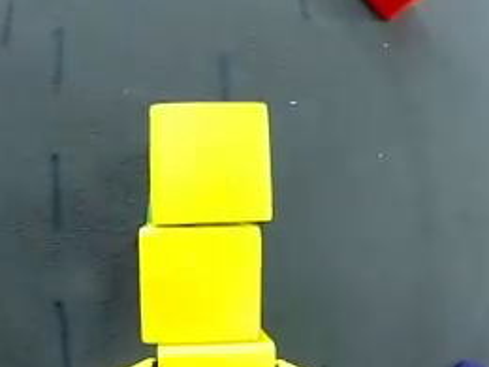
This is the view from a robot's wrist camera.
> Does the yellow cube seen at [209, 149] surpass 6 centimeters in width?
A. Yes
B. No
B. No
